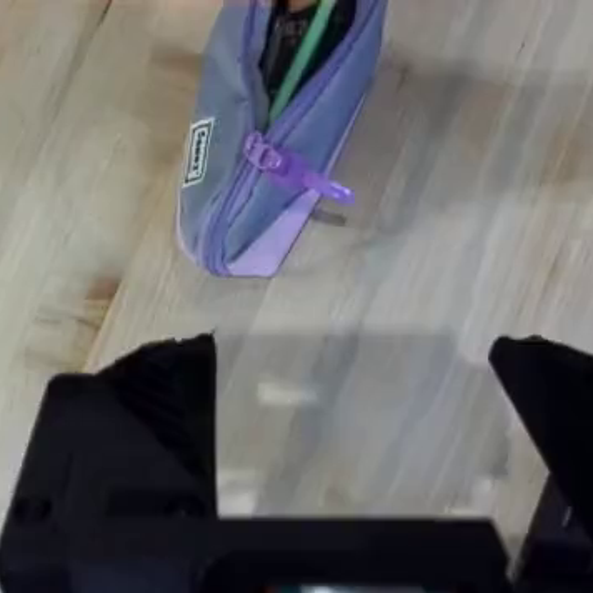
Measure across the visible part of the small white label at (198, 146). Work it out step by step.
Actual size ≈ 3.7 cm
Opposite edges: (192, 183), (203, 121)
Size in the image = √((203 - 192)² + (183 - 121)²) = 63 px
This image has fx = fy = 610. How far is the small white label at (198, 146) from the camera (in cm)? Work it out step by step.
Distance from the camera = focal length × actual size / size in the image = 610 × 3.7 / 63 = 35.8 cm
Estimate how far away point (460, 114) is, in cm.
39.1
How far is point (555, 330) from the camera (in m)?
0.37
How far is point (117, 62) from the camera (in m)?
0.42
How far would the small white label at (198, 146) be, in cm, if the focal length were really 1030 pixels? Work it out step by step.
Distance from the camera = focal length × actual size / size in the image = 1030 × 3.7 / 63 = 60.5 cm
